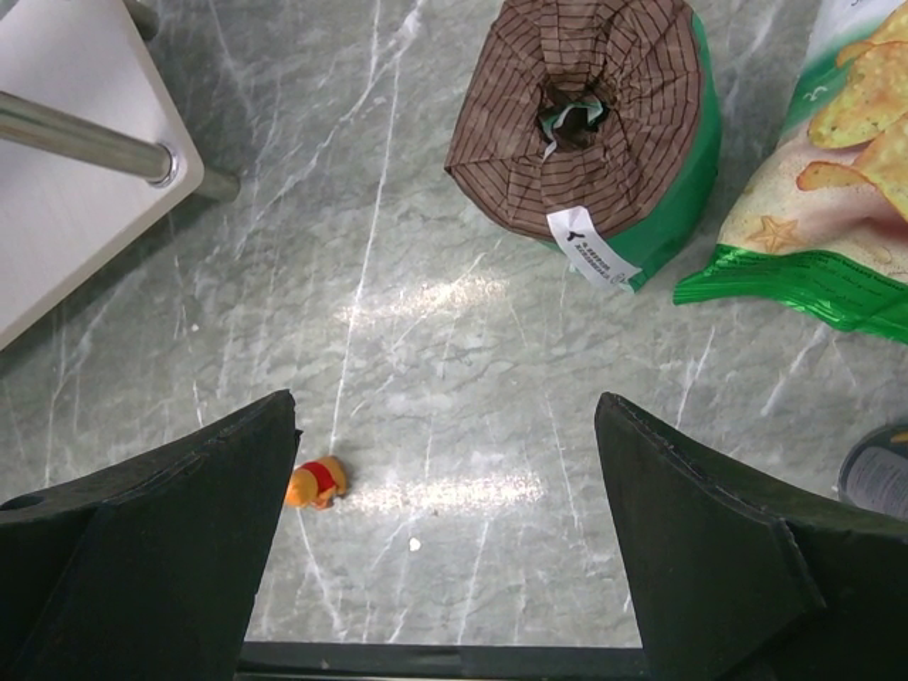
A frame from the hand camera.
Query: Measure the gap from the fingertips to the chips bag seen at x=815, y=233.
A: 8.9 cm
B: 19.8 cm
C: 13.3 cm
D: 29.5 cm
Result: B
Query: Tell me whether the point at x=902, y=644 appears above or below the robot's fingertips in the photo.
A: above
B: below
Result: B
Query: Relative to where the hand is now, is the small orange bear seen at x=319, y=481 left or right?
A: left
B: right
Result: A
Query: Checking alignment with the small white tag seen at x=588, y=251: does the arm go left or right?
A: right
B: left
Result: A
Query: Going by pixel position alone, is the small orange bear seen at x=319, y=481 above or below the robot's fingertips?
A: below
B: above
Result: A
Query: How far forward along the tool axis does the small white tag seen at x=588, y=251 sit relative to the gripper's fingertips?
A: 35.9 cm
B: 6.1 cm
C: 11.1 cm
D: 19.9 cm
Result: C
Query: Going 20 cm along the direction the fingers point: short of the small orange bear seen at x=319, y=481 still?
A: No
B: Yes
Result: A
